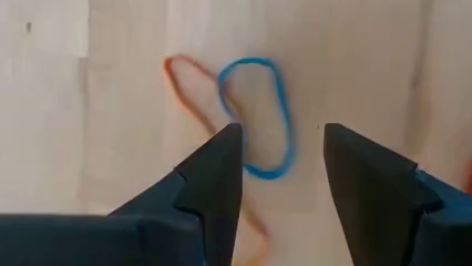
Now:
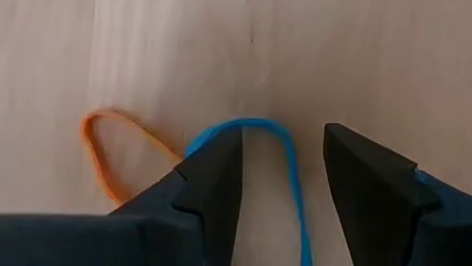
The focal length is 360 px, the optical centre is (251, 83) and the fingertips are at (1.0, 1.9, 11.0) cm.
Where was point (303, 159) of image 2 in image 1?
[288, 86]
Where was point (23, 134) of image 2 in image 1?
[135, 69]
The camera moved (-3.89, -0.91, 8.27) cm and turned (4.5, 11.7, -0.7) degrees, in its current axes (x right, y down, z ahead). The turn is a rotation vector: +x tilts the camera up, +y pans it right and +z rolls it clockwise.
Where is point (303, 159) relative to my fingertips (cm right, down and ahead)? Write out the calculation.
Same point in image 1: (288, 86)
Lens distortion: small
Corrected for the turn = (288, 86) rotated by (-4.5, -11.7, 0.7) degrees = (214, 114)
Shift in x = 214 − 303 = -89 px
Pixels from centre = 214 − 251 = -37 px
Depth = (focal length × move right − pixels from centre × move ahead) ÷ shift = (360 × (-3.89) − (-37) × 8.27) ÷ (-89) = (-1400.4 − (-305.99)) ÷ (-89) = -1094.41 ÷ (-89) = 12.3 cm
Right of the camera = (x − centre x) × depth ÷ focal length = (303 − 251) × 12.3 ÷ 360 = 1.8 cm
Down from the camera = (y − centre y) × depth ÷ focal length = (159 − 83) × 12.3 ÷ 360 = 2.6 cm
Offset = (right, down, depth) − fingertips = (1.8, 2.6, 12.3) − (1.0, 1.9, 11.0) = (0.8, 0.7, 1.3) cm
Between the fingers? maybe
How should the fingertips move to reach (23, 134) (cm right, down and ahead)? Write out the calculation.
Same point in image 1: (135, 69)
Lens distortion: small
Corrected for the turn = (135, 69) rotated by (-4.5, -11.7, 0.7) degrees = (47, 95)
Shift in y = 95 − 134 = -39 px
Pixels from centre = 95 − 83 = 12 px
Depth = (focal length × move down − pixels from centre × move ahead) ÷ shift = (360 × (-0.91) − 12 × 8.27) ÷ (-39) = (-327.6 − 99.24) ÷ (-39) = -426.84 ÷ (-39) = 10.9 cm
Right of the camera = (x − centre x) × depth ÷ focal length = (23 − 251) × 10.9 ÷ 360 = -6.9 cm
Down from the camera = (y − centre y) × depth ÷ focal length = (134 − 83) × 10.9 ÷ 360 = 1.5 cm
Offset = (right, down, depth) − fingertips = (-6.9, 1.5, 10.9) − (1.0, 1.9, 11.0) = (-7.9, -0.4, -0.1) cm
Between the fingers? no
